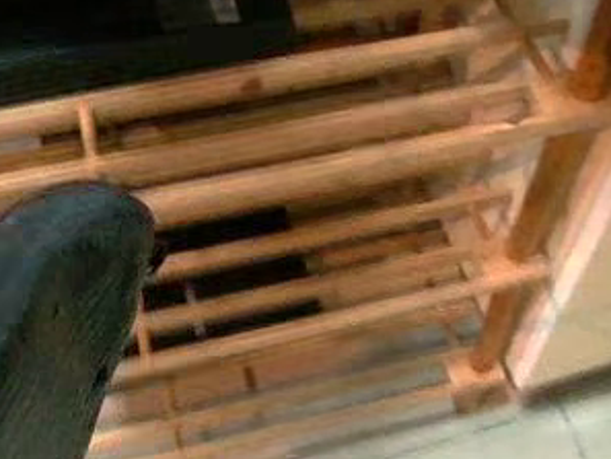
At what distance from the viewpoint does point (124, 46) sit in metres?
0.46

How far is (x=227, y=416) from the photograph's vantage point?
0.85 meters

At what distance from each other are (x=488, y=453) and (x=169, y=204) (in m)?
0.54

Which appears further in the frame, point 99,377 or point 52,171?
point 52,171

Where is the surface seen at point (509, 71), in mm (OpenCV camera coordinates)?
(132, -103, 525)

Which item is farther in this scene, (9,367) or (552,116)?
(552,116)

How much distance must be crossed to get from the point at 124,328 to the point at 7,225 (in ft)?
0.08

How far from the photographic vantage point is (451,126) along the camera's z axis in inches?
19.93

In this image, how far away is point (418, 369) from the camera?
880 millimetres

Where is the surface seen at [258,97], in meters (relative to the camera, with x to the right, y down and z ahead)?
(-0.029, -0.080, 0.498)

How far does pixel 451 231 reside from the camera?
2.391ft

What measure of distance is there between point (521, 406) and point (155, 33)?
0.60 meters

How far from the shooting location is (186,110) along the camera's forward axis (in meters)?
0.49

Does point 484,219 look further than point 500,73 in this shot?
Yes

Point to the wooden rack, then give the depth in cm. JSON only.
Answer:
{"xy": [313, 138], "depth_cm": 48.6}

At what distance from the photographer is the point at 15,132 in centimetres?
46.0

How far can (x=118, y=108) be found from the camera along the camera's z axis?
1.528ft

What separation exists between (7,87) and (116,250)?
39.7 centimetres
